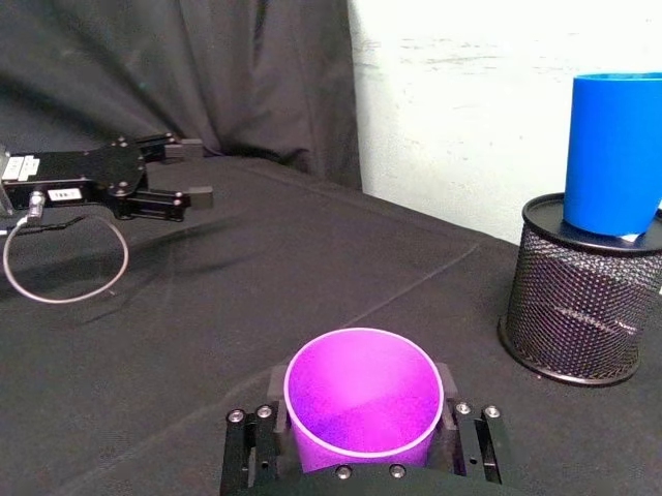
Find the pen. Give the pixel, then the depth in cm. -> Not found
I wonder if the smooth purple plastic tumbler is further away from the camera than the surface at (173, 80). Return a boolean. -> False
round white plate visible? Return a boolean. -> False
